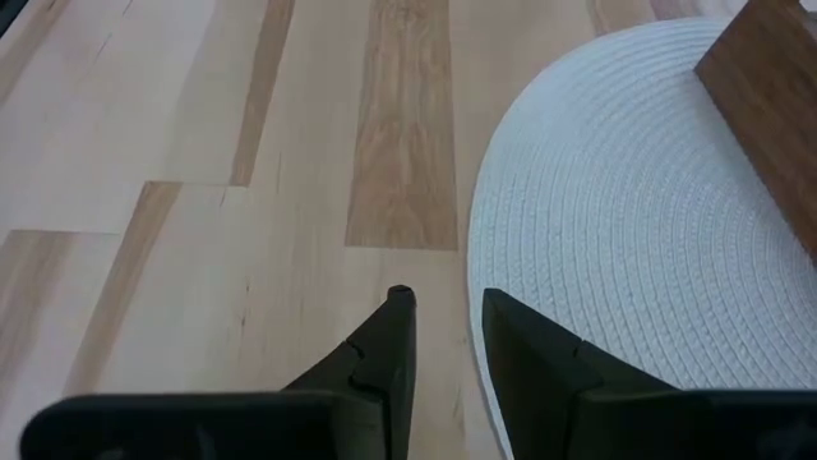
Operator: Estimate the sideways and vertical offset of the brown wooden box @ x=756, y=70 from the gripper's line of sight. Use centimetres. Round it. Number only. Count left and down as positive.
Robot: [-15, -6]
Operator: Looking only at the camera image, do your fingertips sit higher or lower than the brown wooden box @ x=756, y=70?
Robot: lower
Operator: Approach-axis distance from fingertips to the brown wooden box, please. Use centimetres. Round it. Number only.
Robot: 11
